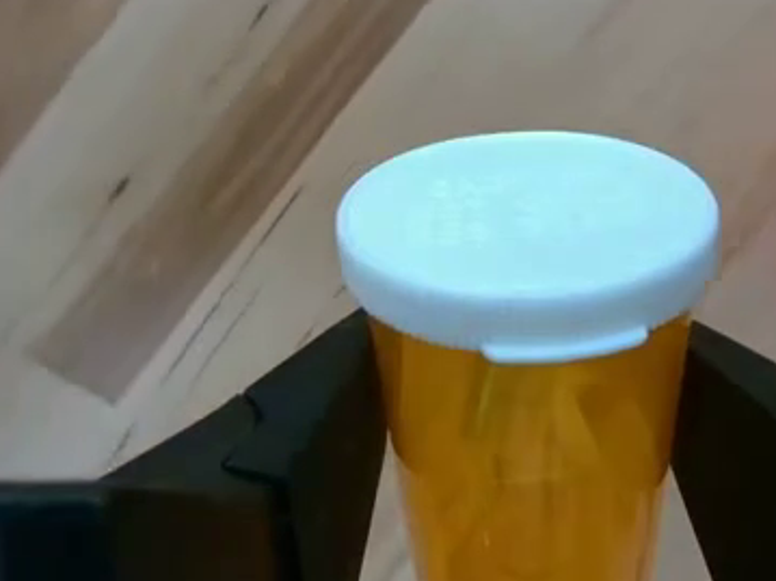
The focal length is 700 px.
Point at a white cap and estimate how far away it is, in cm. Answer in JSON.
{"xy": [528, 238], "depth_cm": 8.0}
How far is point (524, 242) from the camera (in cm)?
7.9
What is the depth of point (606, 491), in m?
0.084
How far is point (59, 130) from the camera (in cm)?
13.2
